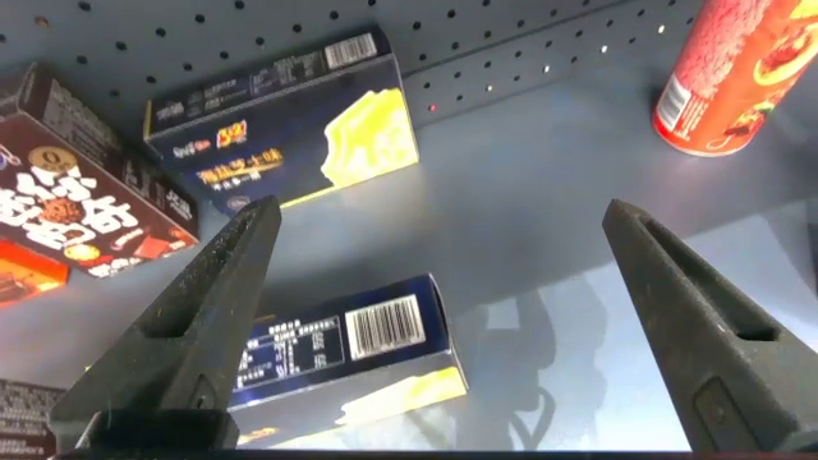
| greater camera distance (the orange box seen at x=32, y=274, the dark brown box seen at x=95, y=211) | The orange box |
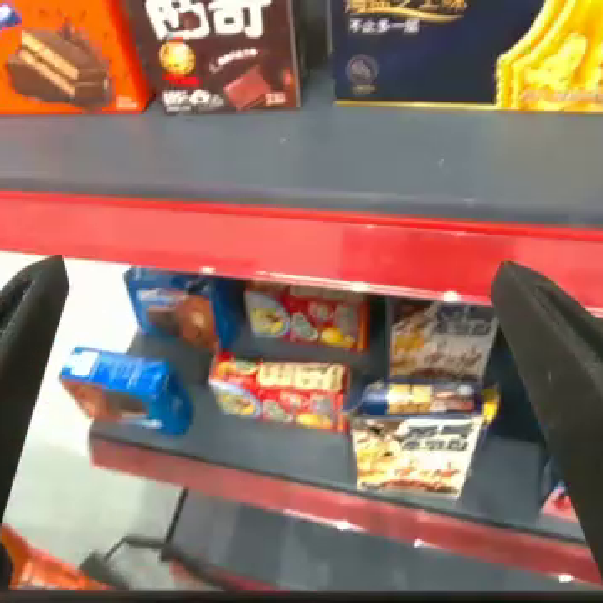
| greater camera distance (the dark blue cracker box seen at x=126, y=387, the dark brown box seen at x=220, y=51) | The dark blue cracker box |
